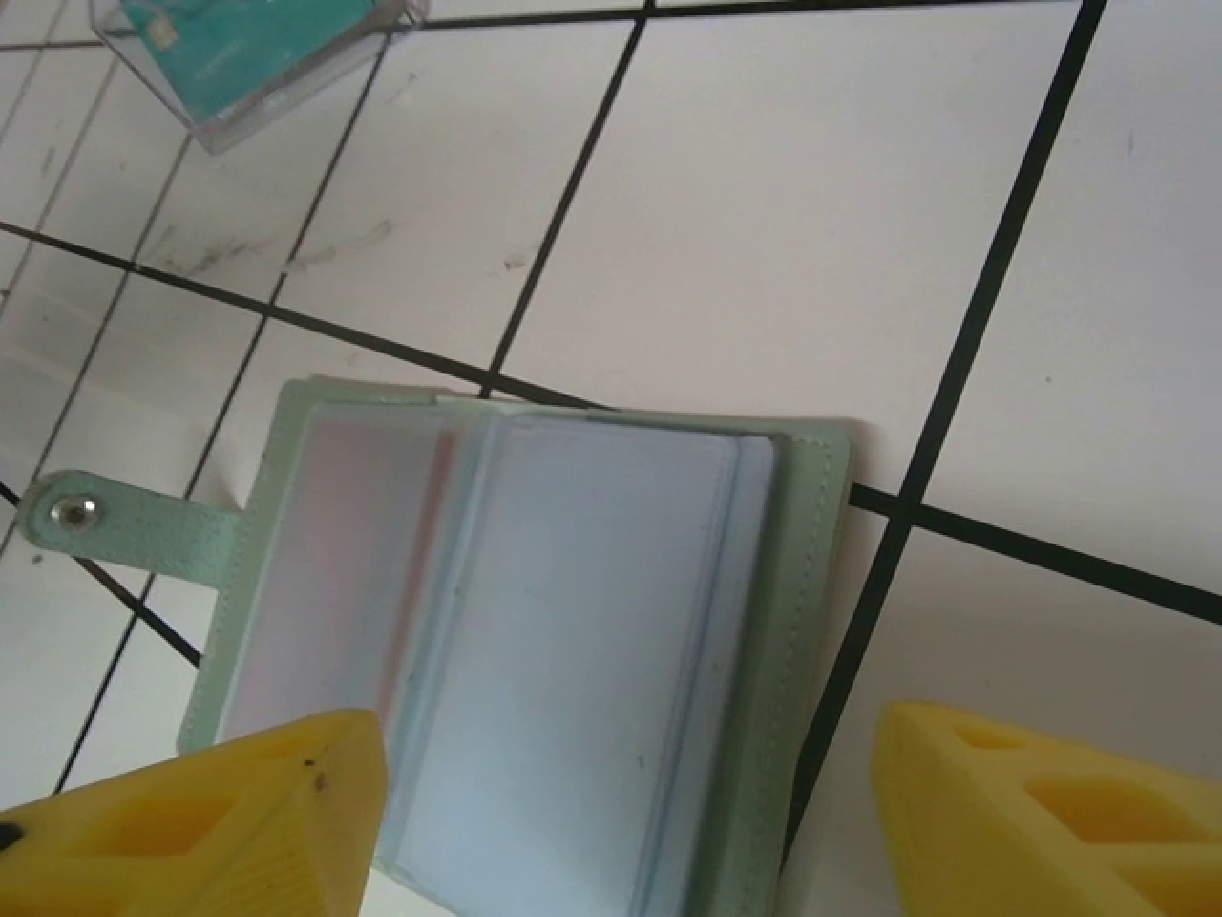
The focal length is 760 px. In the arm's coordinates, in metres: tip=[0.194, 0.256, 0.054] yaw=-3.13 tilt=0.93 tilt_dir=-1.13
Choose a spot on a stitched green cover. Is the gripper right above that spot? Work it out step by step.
Stitched green cover: at (766, 725)
Where the gripper would land: (742, 741)
Gap right in the image ≈ 0.005 m
Gap up in the image ≈ 0.003 m
Image right, in the arm's axes = (cos(yaw), sin(yaw)) = (cos(-3.13), sin(-3.13)) = (-1.000, -0.012)
Image up, in the arm's axes = (-sin(yaw), cos(yaw)) = (0.012, -1.000)
Move = gap right × image right + gap up × image up = 0.005 × (-1.000, -0.012) + 0.003 × (0.012, -1.000) = (-0.005, -0.003) m
New position = tip + move = (0.194, 0.256) + (-0.005, -0.003) = (0.189, 0.253) m
Distance to move = √((-0.005)² + (-0.003)²) = 0.006 m
Lined up (within 0.02 m)? 0.006 < 0.02, so yes
